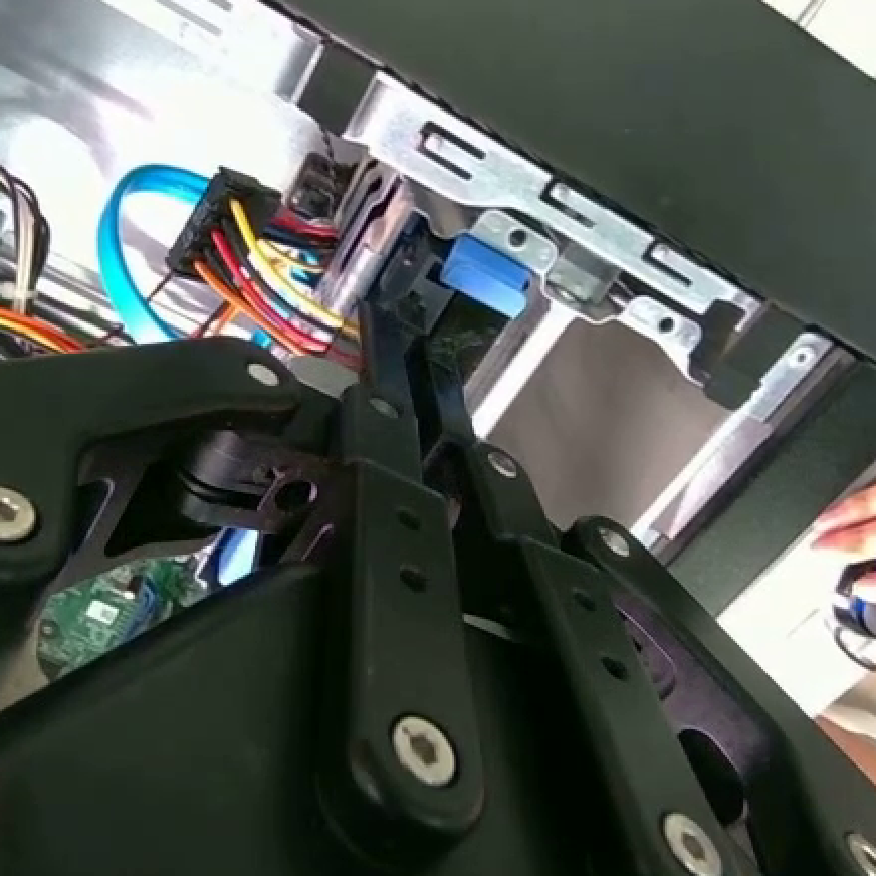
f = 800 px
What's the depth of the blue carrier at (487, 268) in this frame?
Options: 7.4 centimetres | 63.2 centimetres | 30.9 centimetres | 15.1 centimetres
15.1 centimetres
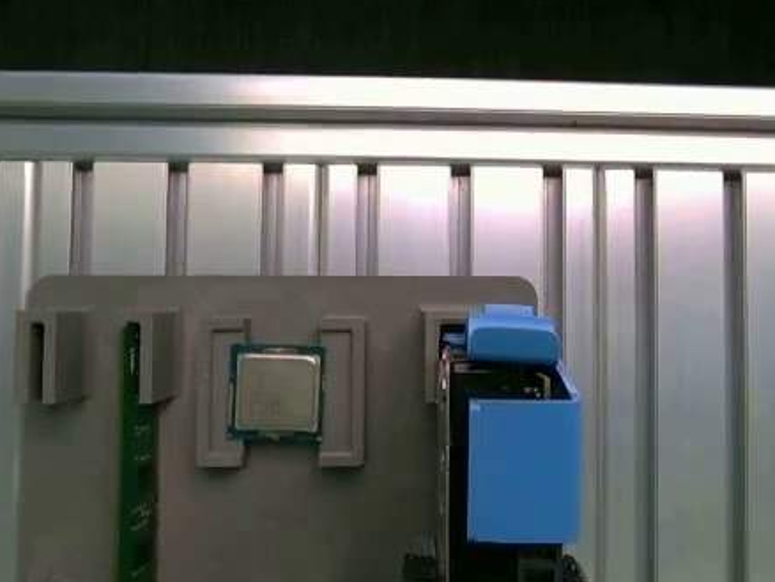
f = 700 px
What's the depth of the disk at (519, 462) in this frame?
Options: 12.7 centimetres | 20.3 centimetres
12.7 centimetres
